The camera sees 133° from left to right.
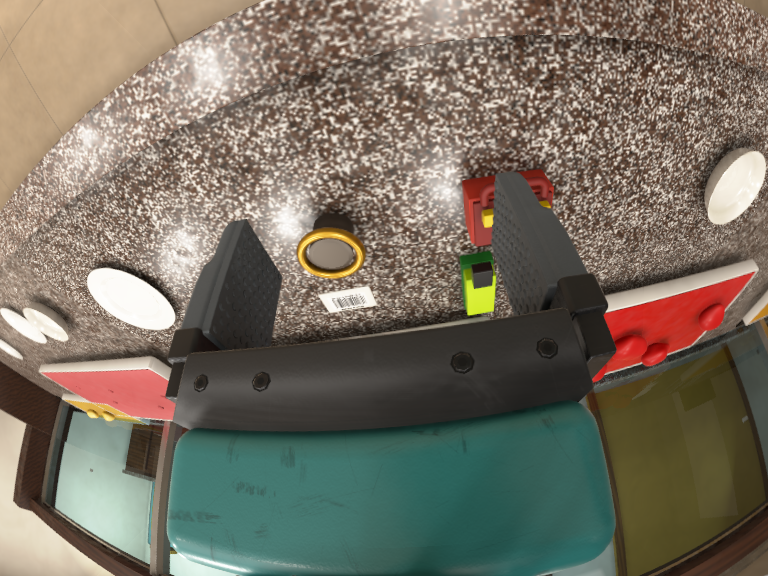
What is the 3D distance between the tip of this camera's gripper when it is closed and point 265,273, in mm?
48

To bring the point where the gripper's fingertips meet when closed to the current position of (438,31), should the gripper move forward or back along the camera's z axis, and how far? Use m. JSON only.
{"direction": "forward", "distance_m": 0.140}

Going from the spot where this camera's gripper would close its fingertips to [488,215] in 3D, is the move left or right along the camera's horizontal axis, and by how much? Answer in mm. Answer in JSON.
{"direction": "right", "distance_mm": 146}

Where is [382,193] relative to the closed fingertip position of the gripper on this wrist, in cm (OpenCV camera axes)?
(0.1, -11.9, 35.7)

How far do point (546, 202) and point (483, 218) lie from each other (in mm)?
97

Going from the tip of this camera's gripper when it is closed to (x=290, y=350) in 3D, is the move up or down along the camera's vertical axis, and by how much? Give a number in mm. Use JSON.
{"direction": "down", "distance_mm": 37}

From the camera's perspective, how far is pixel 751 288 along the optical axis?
773 mm

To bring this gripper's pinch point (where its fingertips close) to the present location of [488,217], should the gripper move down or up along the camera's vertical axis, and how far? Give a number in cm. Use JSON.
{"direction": "up", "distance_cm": 7.3}

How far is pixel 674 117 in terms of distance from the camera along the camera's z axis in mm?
339

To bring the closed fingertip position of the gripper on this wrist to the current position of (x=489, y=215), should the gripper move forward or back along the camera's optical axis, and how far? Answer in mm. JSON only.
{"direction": "forward", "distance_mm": 297}

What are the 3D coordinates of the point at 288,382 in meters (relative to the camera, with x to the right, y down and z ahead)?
(-0.020, 0.020, 0.067)

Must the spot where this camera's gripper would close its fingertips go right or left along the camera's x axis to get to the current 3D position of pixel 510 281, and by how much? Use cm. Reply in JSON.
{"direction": "right", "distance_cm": 4.9}

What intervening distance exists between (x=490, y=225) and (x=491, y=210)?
2.1cm

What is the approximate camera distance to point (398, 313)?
750 mm

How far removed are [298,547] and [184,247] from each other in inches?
24.94

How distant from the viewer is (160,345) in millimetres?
863

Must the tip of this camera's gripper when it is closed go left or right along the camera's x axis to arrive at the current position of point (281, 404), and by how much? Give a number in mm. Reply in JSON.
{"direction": "left", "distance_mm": 18}

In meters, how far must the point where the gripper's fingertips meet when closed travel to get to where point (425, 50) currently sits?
0.318

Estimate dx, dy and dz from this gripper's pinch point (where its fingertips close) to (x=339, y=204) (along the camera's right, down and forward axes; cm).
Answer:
(-6.5, -10.6, 37.0)

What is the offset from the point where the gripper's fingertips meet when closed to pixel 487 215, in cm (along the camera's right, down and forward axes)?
(14.4, -7.5, 29.8)
